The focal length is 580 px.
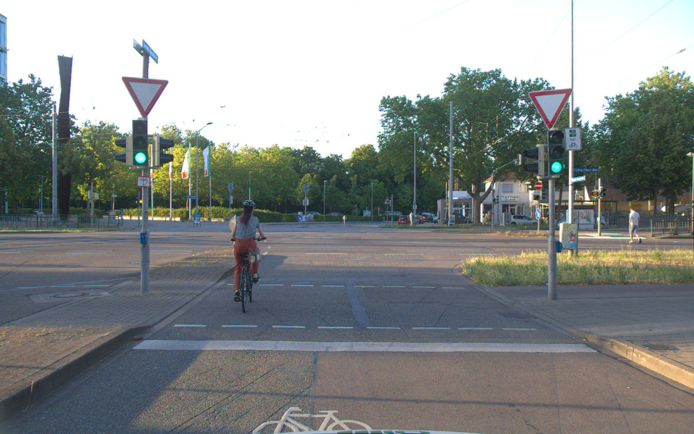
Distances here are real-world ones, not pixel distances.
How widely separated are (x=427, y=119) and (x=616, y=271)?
4837cm

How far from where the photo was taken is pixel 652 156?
185ft

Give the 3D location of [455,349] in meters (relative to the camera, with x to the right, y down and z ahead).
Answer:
(1.26, 1.57, 7.12)

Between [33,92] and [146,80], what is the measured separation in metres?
69.1

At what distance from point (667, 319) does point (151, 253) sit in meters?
17.7

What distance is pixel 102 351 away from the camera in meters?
6.35

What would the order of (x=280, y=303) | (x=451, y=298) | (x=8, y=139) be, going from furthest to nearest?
(x=8, y=139) → (x=451, y=298) → (x=280, y=303)

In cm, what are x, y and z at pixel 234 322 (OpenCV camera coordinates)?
(-174, 152, 858)

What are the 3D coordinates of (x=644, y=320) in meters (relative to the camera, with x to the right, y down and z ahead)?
(4.32, 1.51, 8.63)

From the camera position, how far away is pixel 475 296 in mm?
11635

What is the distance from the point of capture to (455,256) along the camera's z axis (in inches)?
830

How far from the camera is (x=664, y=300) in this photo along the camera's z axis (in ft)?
34.6

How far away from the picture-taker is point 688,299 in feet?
34.6

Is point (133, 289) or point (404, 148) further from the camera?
point (404, 148)

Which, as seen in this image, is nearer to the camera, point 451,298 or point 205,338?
point 205,338

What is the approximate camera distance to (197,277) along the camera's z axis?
13.5 metres

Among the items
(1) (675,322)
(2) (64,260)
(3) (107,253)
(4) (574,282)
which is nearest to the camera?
(1) (675,322)

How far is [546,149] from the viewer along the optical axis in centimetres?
5618

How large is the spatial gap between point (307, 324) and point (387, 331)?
1.24 meters

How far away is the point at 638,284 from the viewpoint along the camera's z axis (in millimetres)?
13041

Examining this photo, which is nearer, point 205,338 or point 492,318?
point 205,338

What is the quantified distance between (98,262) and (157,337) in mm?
11988

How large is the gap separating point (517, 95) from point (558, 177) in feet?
37.5
